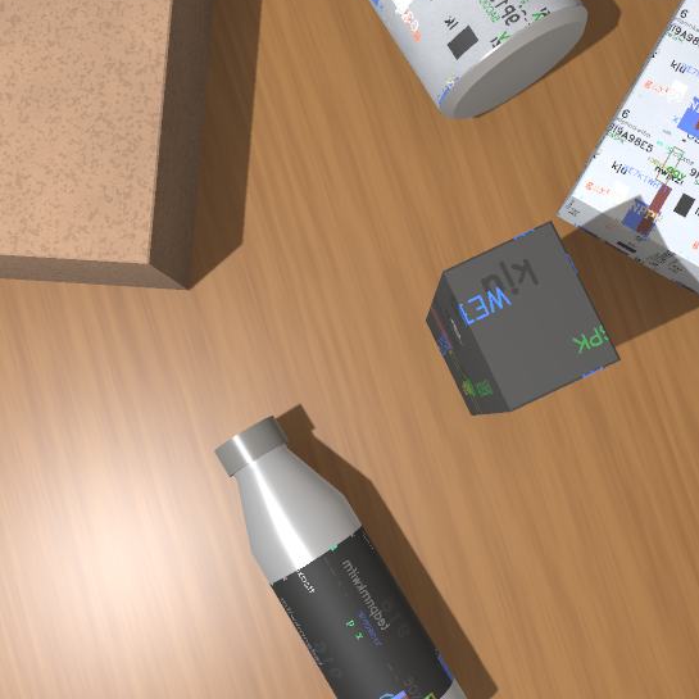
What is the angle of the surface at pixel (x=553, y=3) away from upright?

63°.

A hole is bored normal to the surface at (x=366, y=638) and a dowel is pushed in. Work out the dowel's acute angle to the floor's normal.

8°.

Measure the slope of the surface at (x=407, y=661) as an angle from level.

32°.

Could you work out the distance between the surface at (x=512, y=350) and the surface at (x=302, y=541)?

14 cm.

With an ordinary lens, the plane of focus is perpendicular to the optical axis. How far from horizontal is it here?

5°.

